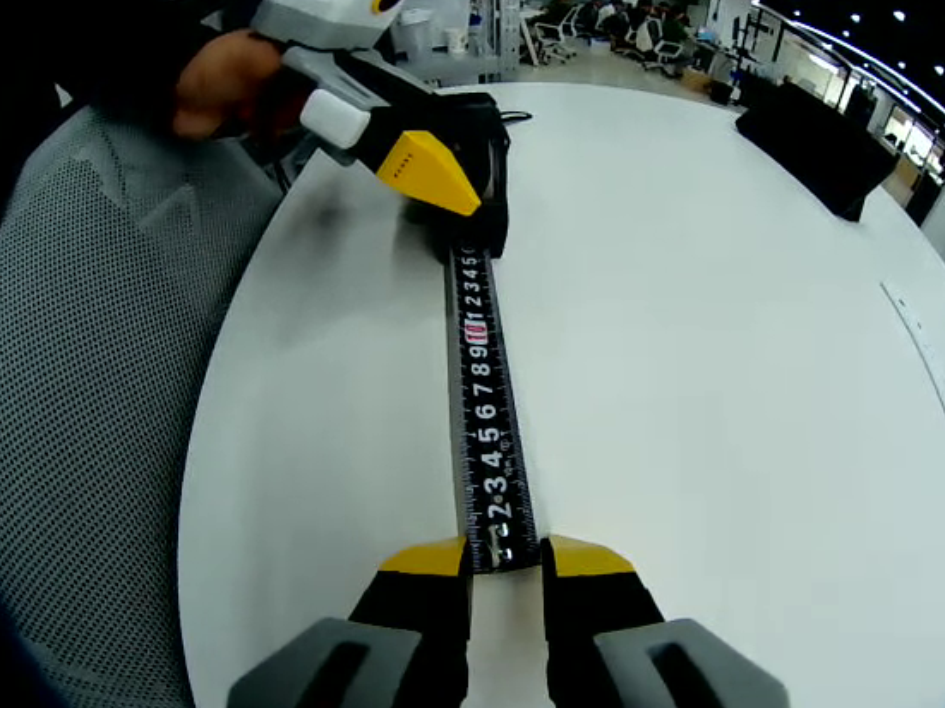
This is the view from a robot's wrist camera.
> What's the grasp width for the tape measure?
25 millimeters
> The tape measure is how far from the camera?
112 millimeters
